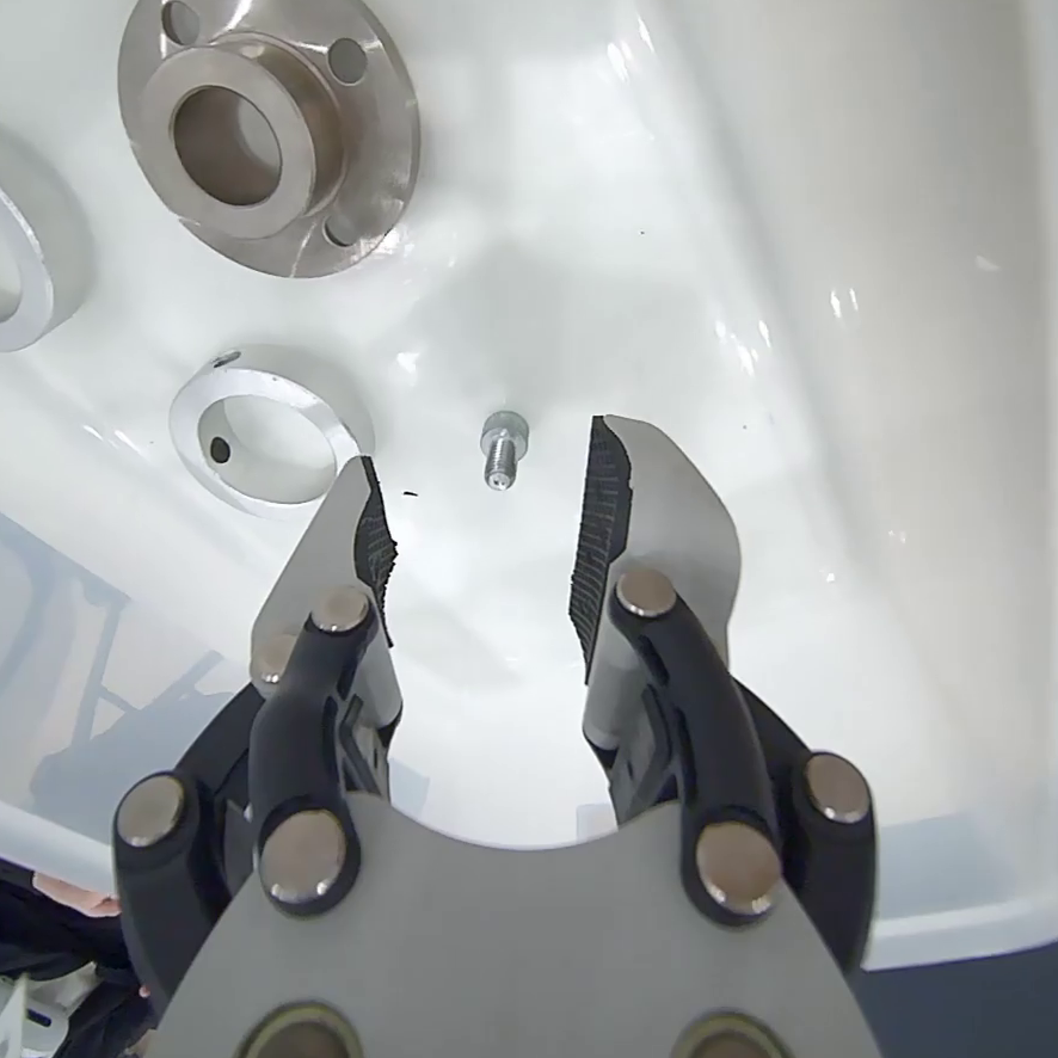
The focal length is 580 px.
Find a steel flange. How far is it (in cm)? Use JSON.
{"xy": [269, 140], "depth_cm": 9.7}
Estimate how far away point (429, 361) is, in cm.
14.5
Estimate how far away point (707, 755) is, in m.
0.07
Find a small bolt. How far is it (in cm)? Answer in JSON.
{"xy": [503, 449], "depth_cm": 14.8}
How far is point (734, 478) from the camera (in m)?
0.16
